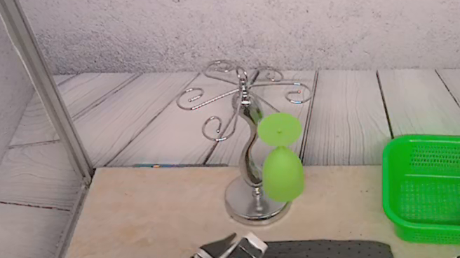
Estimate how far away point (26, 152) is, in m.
1.034
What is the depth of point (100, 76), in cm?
108.6
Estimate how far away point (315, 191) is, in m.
1.208
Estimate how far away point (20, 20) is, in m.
0.963
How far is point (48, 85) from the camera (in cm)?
107.1
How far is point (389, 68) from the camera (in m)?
1.081
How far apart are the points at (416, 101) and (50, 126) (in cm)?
78.5
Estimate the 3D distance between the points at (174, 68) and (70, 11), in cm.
20.9
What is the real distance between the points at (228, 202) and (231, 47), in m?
0.327
